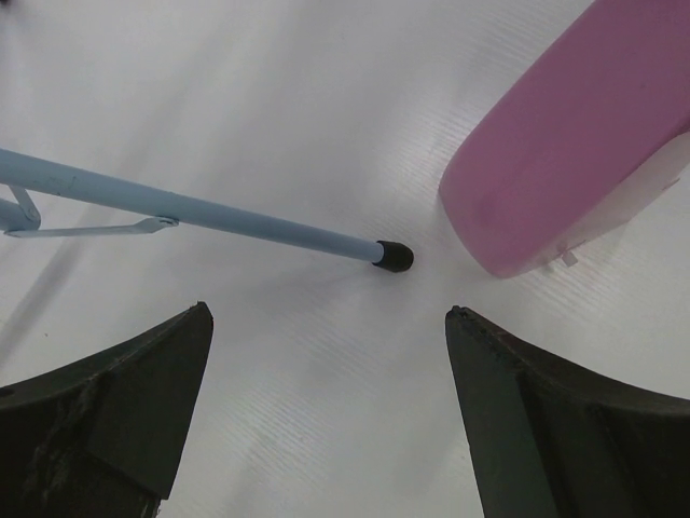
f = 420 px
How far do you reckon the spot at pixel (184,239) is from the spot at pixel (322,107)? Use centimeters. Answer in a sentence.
A string stretched from the spot at pixel (184,239) to the spot at pixel (322,107) would measure 14.4 centimeters.
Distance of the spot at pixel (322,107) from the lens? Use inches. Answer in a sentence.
Relative to the camera, the spot at pixel (322,107) sits at a depth of 12.6 inches.
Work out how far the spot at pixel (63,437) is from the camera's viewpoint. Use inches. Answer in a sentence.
From the viewpoint of this photo, the spot at pixel (63,437) is 2.8 inches away.
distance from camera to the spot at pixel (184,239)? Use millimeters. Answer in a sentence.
The spot at pixel (184,239) sits 314 millimeters from the camera.
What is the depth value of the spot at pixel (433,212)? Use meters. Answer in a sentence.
The z-distance from the camera to the spot at pixel (433,212) is 0.298 meters.
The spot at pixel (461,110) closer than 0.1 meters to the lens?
nope
